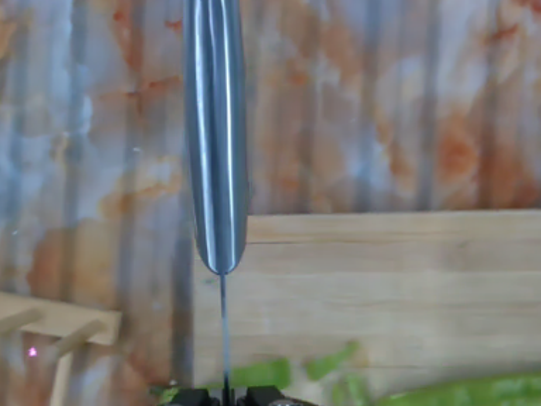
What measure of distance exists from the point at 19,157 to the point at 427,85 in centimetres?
28.5

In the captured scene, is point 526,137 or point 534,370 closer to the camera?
point 534,370

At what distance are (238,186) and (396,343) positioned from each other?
0.28 meters

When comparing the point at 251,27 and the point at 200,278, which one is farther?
the point at 251,27

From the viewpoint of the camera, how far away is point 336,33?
44.3 cm

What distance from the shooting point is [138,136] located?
43.8cm

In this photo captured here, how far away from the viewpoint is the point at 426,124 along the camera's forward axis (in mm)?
440

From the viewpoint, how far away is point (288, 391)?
41.0 centimetres

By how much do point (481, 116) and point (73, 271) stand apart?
29.6 cm

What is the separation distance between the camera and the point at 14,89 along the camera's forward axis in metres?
0.44

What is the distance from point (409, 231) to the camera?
0.42m

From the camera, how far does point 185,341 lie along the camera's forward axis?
430 millimetres

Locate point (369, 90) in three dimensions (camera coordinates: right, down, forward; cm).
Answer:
(6.7, -7.6, 44.1)

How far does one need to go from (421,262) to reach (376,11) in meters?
0.17

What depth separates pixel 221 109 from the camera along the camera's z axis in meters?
0.16

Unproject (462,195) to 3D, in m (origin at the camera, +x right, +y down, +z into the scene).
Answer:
(0.129, -0.005, 0.437)

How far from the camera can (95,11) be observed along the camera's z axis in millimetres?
443

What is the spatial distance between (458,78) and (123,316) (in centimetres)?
27.9

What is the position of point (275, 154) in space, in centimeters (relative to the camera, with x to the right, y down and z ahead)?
(0.3, -3.3, 43.8)

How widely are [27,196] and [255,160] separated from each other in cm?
16.1
